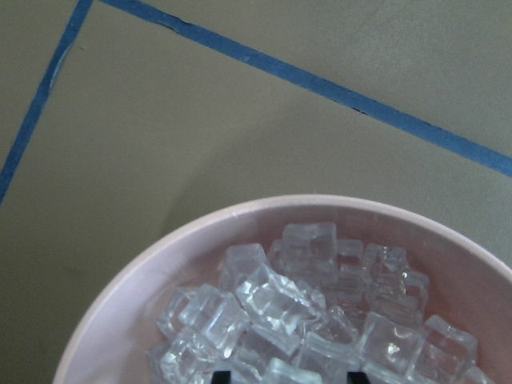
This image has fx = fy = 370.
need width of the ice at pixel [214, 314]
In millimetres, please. It's about 27 millimetres across.
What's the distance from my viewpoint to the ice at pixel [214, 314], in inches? The depth is 6.7 inches.
